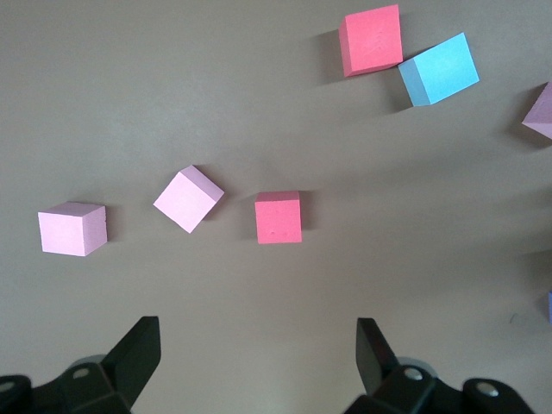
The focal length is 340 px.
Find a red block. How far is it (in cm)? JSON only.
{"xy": [279, 218], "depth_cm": 44.9}
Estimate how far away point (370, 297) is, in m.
0.541
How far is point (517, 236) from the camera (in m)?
0.503
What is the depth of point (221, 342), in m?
0.578
